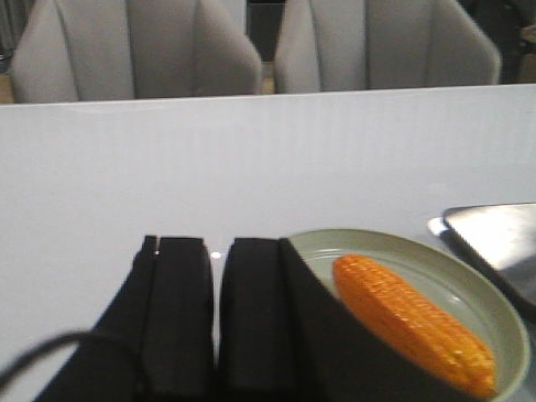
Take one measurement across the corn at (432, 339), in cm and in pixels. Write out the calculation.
Actual size ≈ 13.2 cm
Endpoints: (333, 264), (493, 386)
Size in pixels = √((493 − 333)² + (386 − 264)²) = 201 px
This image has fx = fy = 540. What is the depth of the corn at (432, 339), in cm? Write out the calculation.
Distance from the camera = focal length × actual size ÷ size in pixels = 540 × 13.2 ÷ 201 = 35.5 cm
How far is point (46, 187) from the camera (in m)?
0.62
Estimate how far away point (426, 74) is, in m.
1.22
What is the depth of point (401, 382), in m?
0.07
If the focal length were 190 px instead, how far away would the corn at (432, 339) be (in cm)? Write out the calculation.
Distance from the camera = focal length × actual size ÷ size in pixels = 190 × 13.2 ÷ 201 = 12.5 cm
